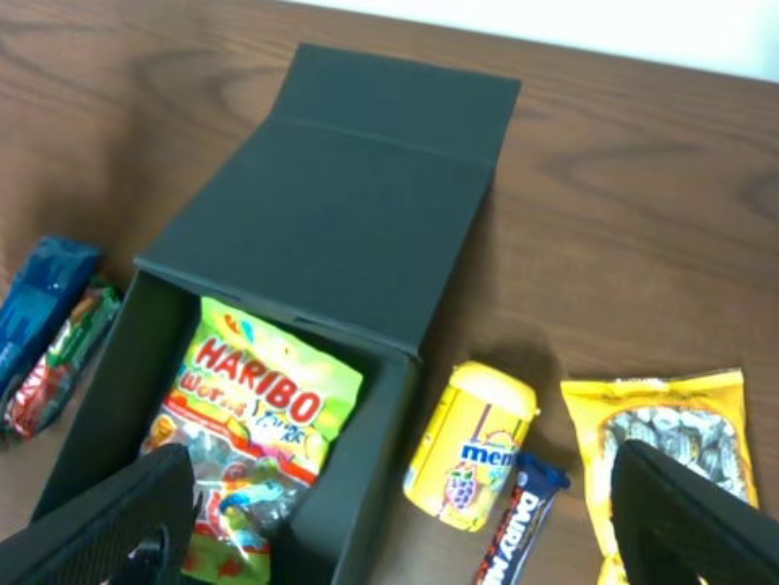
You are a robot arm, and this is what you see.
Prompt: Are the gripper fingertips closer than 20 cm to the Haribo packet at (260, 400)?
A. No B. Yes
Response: A.

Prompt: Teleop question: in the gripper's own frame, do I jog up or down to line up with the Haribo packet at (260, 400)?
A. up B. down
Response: B.

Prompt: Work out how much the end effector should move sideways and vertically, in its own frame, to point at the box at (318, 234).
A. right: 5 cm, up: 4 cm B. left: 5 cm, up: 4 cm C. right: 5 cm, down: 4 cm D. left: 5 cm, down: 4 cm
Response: D.

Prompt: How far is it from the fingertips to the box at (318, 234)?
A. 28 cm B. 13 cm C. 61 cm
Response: A.

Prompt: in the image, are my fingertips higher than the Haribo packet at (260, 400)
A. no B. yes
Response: A.

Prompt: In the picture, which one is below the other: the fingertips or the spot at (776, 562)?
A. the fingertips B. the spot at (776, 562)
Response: B.

